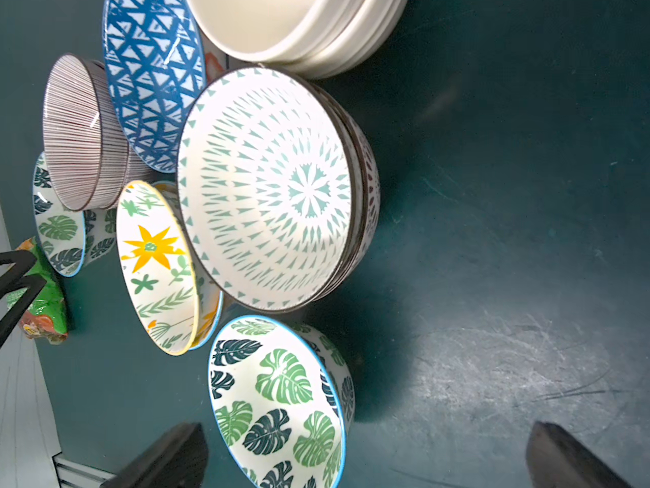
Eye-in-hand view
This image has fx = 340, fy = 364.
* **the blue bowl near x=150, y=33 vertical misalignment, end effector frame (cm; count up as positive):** 11
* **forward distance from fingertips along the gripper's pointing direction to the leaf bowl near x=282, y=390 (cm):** 13
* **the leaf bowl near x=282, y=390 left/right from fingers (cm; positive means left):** 6
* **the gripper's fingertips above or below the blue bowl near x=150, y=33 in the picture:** below
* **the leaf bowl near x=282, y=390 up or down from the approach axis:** down
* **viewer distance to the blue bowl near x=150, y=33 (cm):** 25
